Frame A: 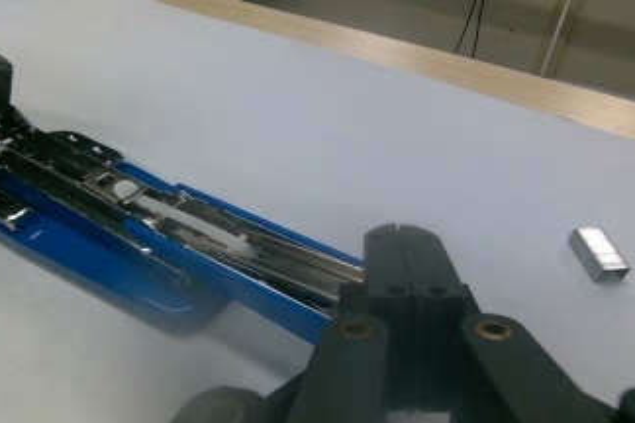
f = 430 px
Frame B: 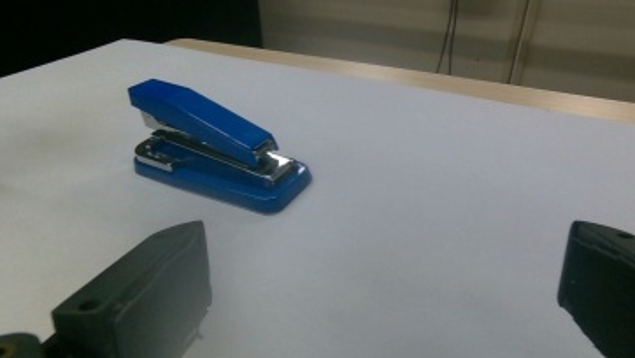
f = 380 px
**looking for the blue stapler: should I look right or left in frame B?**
Left

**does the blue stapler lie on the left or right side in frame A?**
Left

